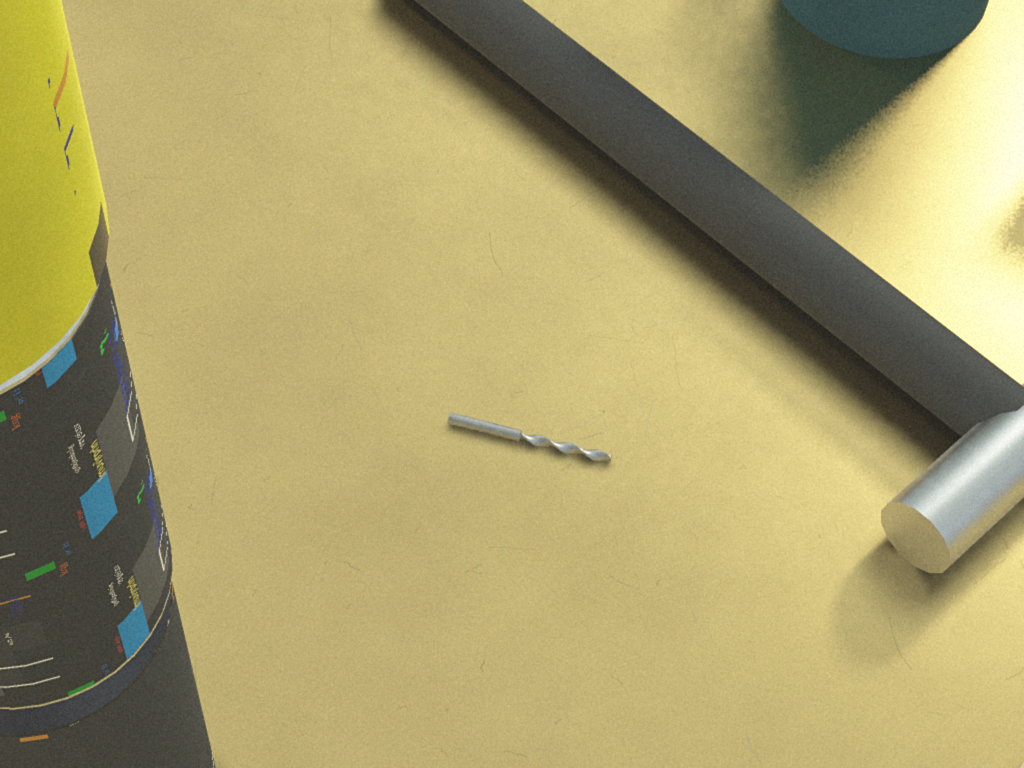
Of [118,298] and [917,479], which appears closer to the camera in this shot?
[917,479]

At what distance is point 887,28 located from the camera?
2.301 ft

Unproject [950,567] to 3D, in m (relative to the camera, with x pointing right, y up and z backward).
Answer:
(0.136, -0.057, -0.588)

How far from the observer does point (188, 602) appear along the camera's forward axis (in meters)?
0.572

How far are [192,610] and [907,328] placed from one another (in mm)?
243

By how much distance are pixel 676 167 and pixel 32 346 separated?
36.8 centimetres

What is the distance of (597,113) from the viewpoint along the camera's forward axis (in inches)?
26.14

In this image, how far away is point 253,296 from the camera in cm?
63.9

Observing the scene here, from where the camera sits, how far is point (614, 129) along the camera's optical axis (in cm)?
66.1

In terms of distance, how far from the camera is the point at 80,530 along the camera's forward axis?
14.62 inches

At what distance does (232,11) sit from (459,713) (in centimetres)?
30.2

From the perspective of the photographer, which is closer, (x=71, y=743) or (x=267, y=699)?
(x=71, y=743)

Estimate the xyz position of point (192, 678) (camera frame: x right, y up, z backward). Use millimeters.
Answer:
(-81, -75, -479)

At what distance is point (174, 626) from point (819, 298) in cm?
26.7

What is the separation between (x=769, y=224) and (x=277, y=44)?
0.666 feet

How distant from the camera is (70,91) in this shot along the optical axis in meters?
0.296

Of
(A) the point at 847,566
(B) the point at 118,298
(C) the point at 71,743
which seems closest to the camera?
(C) the point at 71,743

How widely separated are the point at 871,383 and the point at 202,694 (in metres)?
0.240

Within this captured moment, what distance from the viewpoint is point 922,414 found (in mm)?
620

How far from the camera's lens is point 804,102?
0.699 meters

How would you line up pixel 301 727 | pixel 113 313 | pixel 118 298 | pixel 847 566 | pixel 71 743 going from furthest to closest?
pixel 118 298, pixel 847 566, pixel 301 727, pixel 71 743, pixel 113 313

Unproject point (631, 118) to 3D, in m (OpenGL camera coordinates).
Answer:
(0.042, 0.092, -0.658)

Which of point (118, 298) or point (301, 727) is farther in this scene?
point (118, 298)
